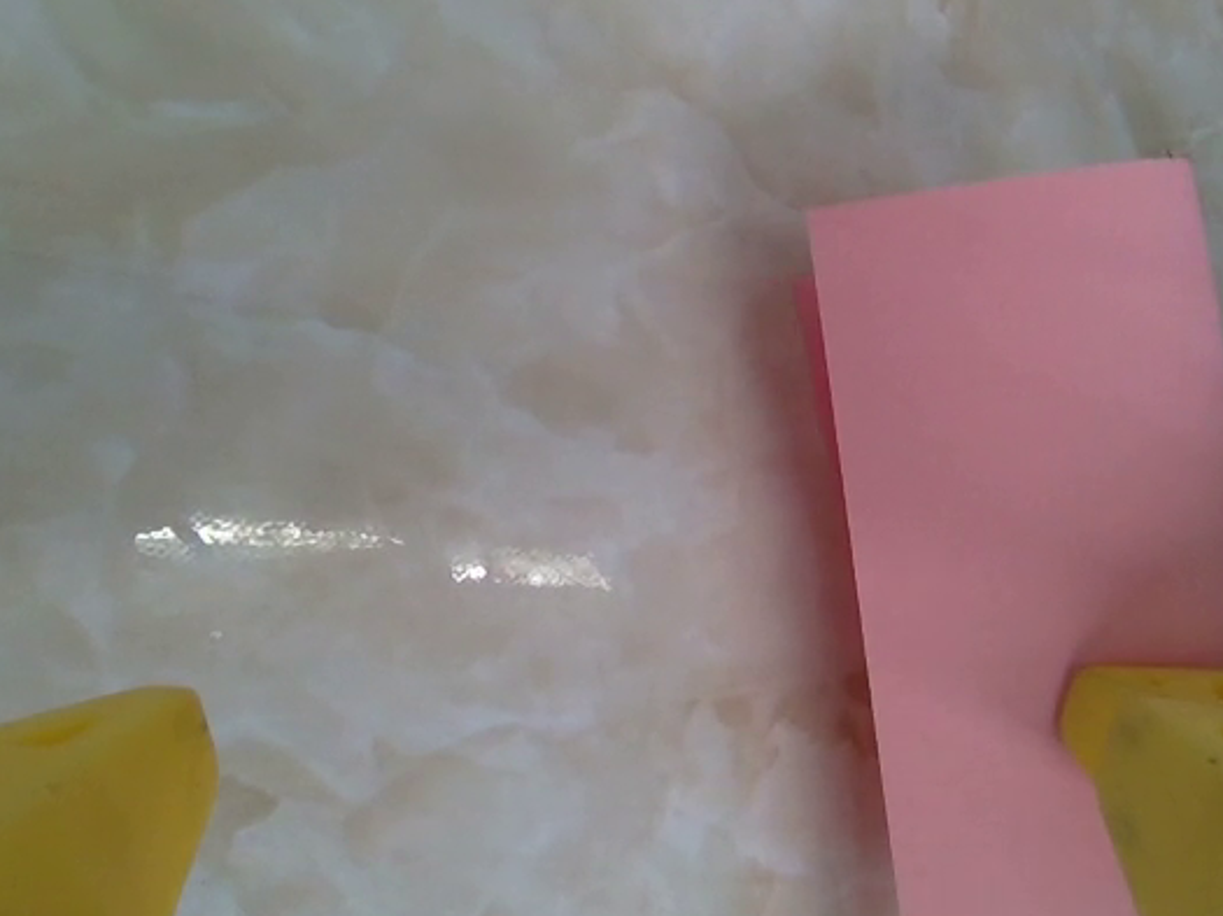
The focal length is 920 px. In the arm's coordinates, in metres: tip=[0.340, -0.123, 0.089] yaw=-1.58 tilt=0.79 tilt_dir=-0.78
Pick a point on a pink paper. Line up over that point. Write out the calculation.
Pink paper: pixel (1047, 478)
Where the gripper would land: (399, 631)
Gap right in the picture ≈ 0.091 m
Gap up in the picture ≈ 0.027 m
Picture right, in the arm's axes = (cos(yaw), sin(yaw)) = (cos(-1.58), sin(-1.58)) = (-0.009, -1.000)
Picture up, in the arm's axes = (-sin(yaw), cos(yaw)) = (1.000, -0.009)
Move = gap right * picture right + gap up * picture up = 0.091 * (-0.009, -1.000) + 0.027 * (1.000, -0.009) = (0.026, -0.091) m
New position = tip + move = (0.340, -0.123) + (0.026, -0.091) = (0.366, -0.214) m
Length of the move = sqrt(0.026^2 + (-0.091)^2) = 0.095 m
Lined up before moving (within 0.02 m)? 0.095 >= 0.02, so no
